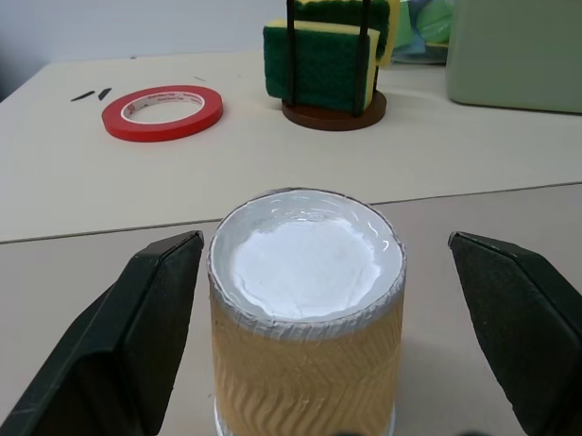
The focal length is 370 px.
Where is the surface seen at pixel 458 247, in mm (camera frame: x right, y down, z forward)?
(44, 8, 97)

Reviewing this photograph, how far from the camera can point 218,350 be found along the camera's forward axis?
100mm

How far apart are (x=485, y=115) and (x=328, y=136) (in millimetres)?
163

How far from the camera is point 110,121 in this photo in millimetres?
341

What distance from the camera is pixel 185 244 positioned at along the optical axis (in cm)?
8.9

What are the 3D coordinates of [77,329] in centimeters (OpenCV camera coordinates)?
(-3.5, 1.8, 6.0)

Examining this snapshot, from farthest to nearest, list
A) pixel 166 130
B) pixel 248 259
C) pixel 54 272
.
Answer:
pixel 166 130, pixel 54 272, pixel 248 259

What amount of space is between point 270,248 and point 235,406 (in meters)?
0.04

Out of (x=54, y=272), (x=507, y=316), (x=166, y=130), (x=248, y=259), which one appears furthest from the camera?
(x=166, y=130)

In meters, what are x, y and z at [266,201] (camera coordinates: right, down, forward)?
(-0.007, -0.005, 0.113)

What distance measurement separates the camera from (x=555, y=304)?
0.06 m

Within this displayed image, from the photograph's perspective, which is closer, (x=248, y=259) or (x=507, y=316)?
(x=507, y=316)

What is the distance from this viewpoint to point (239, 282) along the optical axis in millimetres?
93

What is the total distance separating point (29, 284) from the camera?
0.638 feet

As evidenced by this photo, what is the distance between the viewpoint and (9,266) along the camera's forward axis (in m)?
0.20

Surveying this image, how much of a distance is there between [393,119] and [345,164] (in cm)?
10.0

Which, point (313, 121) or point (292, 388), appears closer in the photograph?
point (292, 388)

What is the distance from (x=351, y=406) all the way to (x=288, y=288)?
0.114ft

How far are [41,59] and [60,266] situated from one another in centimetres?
48.3

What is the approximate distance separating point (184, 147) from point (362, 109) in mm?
162

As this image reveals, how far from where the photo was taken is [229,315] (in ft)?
0.29

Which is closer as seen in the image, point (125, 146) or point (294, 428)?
point (294, 428)

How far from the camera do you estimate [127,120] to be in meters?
0.34
